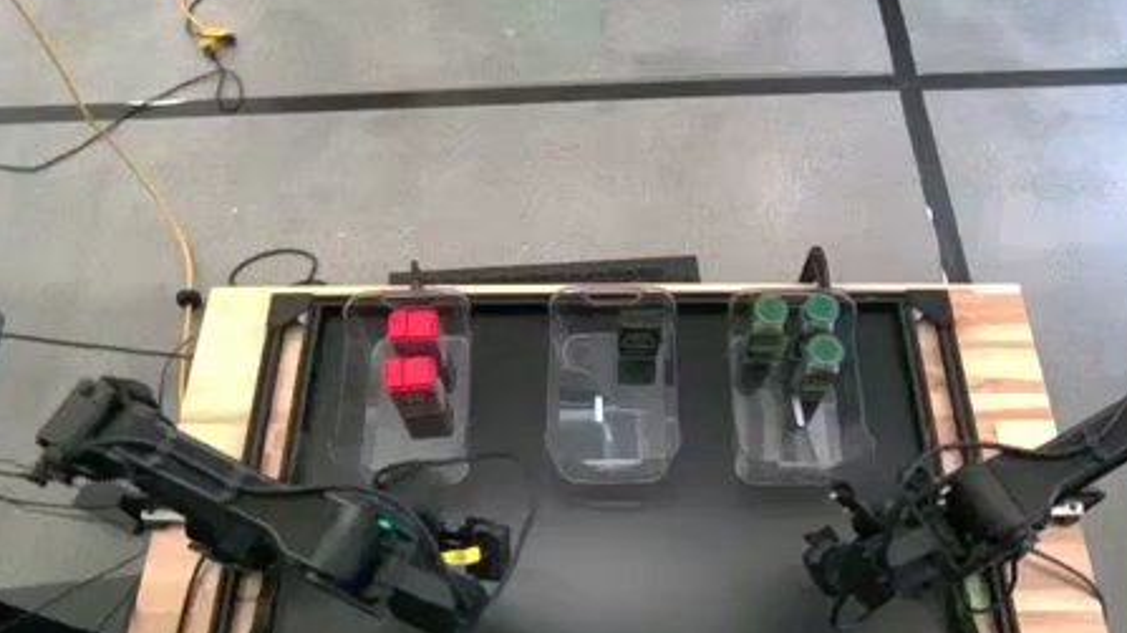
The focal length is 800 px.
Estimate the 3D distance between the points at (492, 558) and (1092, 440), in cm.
54.7
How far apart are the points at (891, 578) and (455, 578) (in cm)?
38.2
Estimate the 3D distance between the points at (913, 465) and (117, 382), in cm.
78.1
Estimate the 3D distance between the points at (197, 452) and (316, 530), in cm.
11.5
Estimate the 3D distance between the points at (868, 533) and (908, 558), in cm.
13.0
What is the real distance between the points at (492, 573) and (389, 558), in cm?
13.0
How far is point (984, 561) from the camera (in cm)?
69.5
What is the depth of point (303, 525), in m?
0.64
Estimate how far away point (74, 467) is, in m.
0.66
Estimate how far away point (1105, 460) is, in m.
0.68
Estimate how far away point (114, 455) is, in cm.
62.6
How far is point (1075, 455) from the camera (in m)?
0.69
